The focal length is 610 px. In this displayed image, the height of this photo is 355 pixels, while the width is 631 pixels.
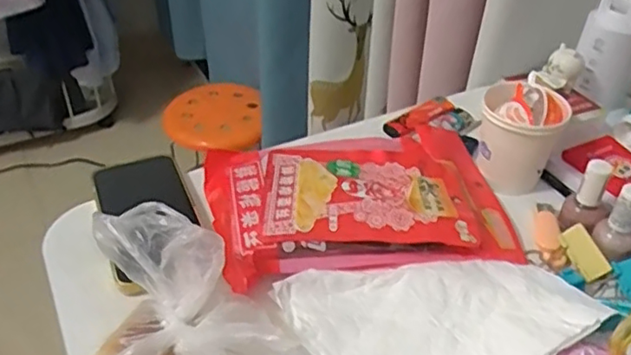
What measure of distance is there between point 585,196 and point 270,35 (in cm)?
78.8

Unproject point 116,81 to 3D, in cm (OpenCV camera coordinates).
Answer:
(-60.0, -28.9, 184.9)

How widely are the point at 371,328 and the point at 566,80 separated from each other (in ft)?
0.973

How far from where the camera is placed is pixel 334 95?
97.4cm

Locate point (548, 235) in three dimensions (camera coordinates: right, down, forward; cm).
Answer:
(18.0, 4.5, 47.5)

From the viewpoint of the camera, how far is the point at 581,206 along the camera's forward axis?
0.481 meters

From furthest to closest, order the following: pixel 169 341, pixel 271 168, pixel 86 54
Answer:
pixel 86 54, pixel 271 168, pixel 169 341

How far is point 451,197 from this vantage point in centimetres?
48.5

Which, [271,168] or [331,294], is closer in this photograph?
[331,294]

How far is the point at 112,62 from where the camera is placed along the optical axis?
182.0cm

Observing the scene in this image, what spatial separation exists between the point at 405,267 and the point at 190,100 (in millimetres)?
1231

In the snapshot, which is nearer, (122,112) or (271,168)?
(271,168)

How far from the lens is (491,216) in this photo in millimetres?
491

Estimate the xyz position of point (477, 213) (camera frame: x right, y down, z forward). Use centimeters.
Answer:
(12.8, 2.8, 48.5)

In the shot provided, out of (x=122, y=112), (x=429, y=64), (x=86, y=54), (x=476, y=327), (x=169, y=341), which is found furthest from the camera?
(x=122, y=112)

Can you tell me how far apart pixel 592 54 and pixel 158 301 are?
1.440 ft

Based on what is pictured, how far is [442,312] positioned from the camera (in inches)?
16.70

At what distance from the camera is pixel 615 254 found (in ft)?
1.500

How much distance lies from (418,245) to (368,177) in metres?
0.079

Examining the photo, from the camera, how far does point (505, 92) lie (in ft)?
1.692

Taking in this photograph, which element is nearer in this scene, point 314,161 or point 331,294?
point 331,294

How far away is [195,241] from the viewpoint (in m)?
0.390

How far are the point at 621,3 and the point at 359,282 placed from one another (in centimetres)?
34.8
